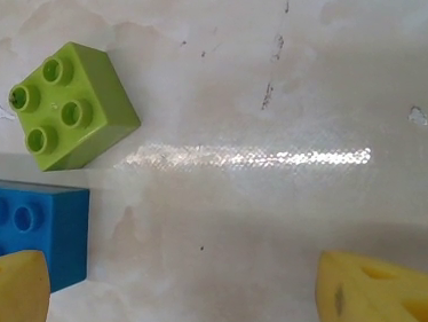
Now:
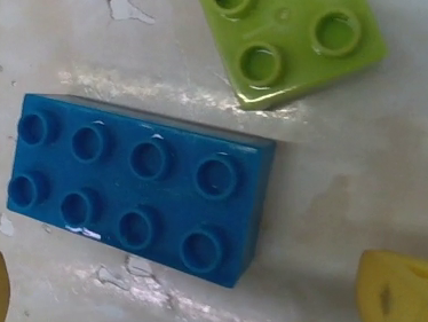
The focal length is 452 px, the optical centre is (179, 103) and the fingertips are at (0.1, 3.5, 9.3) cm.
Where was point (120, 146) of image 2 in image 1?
out of view
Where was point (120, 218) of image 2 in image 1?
out of view
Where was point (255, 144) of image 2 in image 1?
[57, 193]
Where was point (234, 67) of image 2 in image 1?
[30, 144]
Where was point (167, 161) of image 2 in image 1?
out of view
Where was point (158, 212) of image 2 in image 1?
out of view
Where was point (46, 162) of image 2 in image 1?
out of view
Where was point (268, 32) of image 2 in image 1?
[45, 119]
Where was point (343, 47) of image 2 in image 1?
[76, 123]
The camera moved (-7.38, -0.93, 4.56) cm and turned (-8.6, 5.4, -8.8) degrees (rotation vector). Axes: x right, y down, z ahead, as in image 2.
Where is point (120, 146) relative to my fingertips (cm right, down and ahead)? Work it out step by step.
Same point in image 1: out of view, so can't triangulate
Depth ≈ 10.7 cm
Right of the camera = (x − centre x) × depth ÷ focal length = (120 − 179) × 10.7 ÷ 452 = -1.4 cm
Down from the camera = (y − centre y) × depth ÷ focal length = (146 − 103) × 10.7 ÷ 452 = 1.0 cm
From the fingertips = (right, down, depth) − fingertips = (-1.4, 1.0, 10.7) − (0.1, 3.5, 9.3) = (-1.5, -2.5, 1.4) cm
Would the fingertips close on that exact spot? no
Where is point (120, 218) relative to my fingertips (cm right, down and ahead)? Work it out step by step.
Same point in image 1: out of view, so can't triangulate
Depth ≈ 10.2 cm
Right of the camera = (x − centre x) × depth ÷ focal length = (120 − 179) × 10.2 ÷ 452 = -1.3 cm
Down from the camera = (y − centre y) × depth ÷ focal length = (218 − 103) × 10.2 ÷ 452 = 2.6 cm
From the fingertips = (right, down, depth) − fingertips = (-1.3, 2.6, 10.2) − (0.1, 3.5, 9.3) = (-1.4, -0.9, 0.9) cm
Would the fingertips close on that exact spot? maybe
